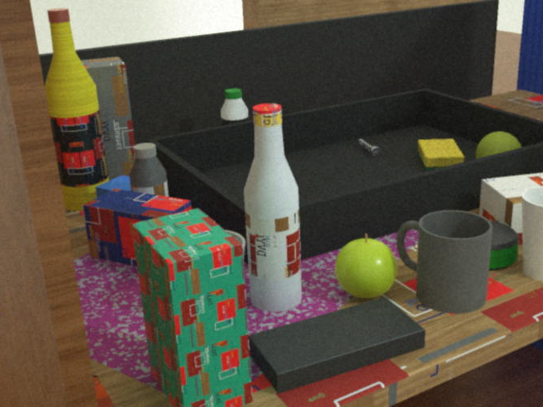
- Could you check which is nearer to the camera, the box at x=194, y=309 or the sponge at x=439, y=153?
- The box
- Which of the point at x=289, y=362 and the bottle at x=73, y=118 is at the greater distance from the camera?
- The bottle at x=73, y=118
- How far is the point at x=360, y=346 from me, looking through this camera?
- 69.9 centimetres
- how far away is the point at x=462, y=163 from the camera in this shot
- 102.5 centimetres
